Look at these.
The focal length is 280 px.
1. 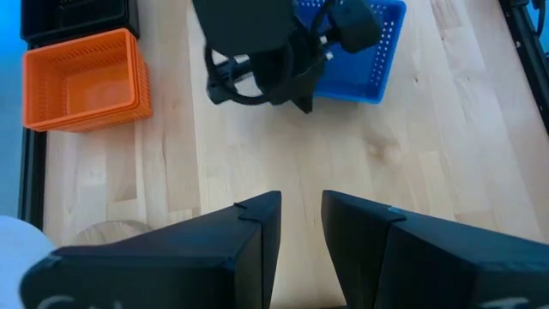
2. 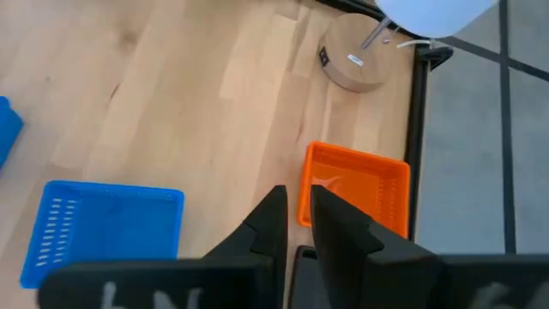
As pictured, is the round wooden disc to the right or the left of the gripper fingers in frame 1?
left
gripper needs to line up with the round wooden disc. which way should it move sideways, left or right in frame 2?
right
